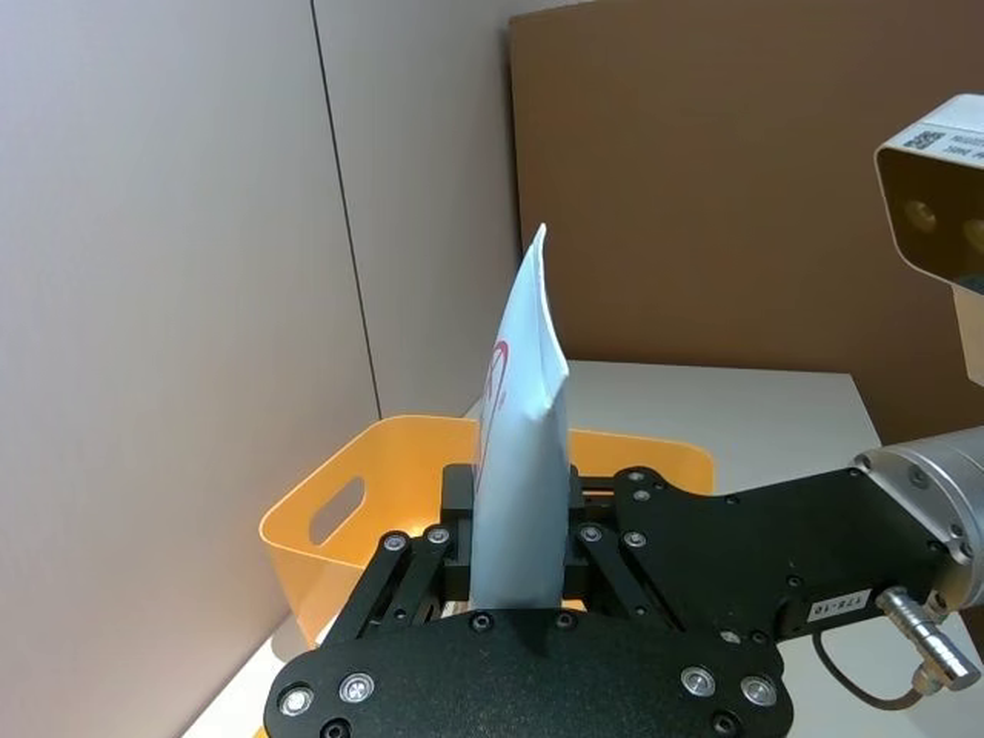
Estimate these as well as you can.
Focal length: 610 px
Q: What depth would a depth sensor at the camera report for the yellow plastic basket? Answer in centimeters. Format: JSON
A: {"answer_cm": 57.6}
